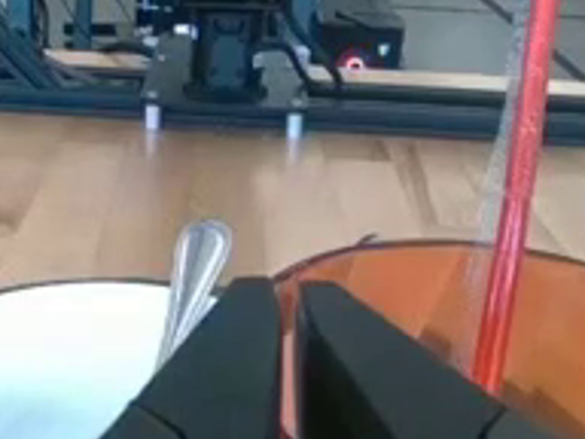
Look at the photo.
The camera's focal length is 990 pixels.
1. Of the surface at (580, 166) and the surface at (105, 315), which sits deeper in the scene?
The surface at (580, 166)
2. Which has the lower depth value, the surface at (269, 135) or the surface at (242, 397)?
The surface at (242, 397)
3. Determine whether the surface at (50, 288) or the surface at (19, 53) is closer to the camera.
The surface at (50, 288)
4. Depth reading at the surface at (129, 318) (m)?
0.397 metres
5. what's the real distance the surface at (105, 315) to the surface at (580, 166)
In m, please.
0.506 metres
